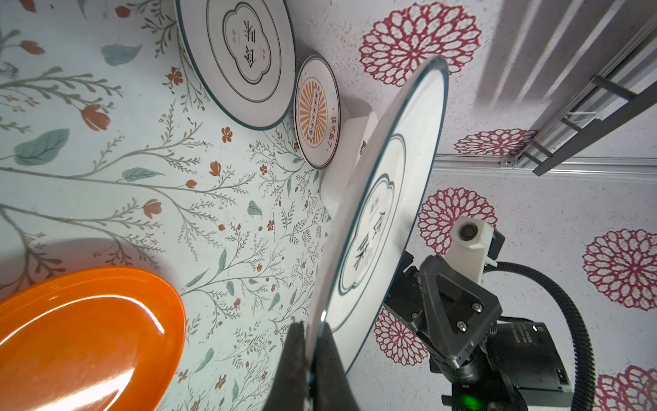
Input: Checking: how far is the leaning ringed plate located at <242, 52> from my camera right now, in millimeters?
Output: 266 mm
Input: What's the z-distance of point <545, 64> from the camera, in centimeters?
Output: 33.4 cm
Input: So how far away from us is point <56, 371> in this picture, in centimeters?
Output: 15.7 cm
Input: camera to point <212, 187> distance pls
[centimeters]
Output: 25.6 cm
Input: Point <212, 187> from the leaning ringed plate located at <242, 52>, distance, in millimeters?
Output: 150 mm
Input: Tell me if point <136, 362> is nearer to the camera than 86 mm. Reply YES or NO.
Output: NO
